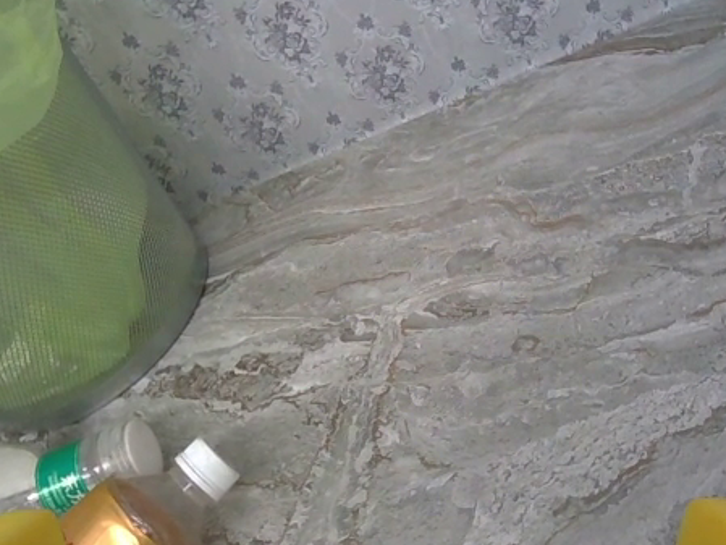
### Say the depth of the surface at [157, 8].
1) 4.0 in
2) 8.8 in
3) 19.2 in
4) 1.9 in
3

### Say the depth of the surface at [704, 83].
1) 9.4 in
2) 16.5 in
2

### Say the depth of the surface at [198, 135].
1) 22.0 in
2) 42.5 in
1

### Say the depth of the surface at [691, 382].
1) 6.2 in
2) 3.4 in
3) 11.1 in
3

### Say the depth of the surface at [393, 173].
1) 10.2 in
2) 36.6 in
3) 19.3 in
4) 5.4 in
3

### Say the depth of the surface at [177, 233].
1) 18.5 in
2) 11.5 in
1

